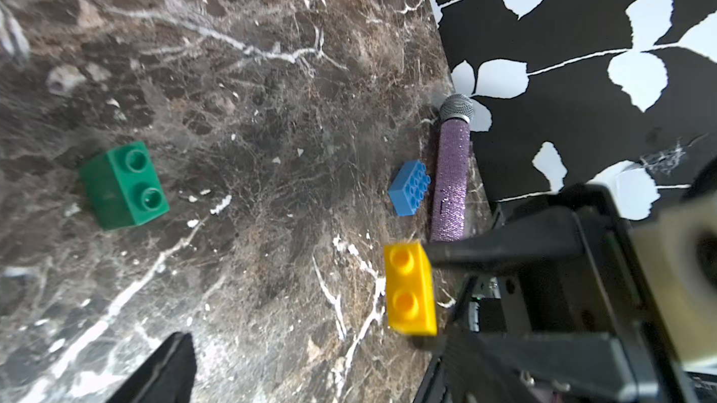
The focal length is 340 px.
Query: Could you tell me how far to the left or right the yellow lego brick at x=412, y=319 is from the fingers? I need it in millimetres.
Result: Roughly 40 millimetres to the right.
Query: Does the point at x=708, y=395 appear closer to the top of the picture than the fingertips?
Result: No.
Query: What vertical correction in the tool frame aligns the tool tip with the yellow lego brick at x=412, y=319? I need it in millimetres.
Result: Move 31 millimetres down.
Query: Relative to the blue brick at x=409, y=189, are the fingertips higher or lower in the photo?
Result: The fingertips are lower in the photo.
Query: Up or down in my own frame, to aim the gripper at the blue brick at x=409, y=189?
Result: It's down.
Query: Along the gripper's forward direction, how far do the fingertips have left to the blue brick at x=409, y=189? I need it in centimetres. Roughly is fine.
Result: 25 centimetres forward.
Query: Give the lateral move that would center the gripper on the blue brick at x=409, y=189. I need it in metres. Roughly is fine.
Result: It comes to 0.10 metres to the right.
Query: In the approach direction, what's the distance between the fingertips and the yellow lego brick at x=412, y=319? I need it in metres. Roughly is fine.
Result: Approx. 0.03 metres.
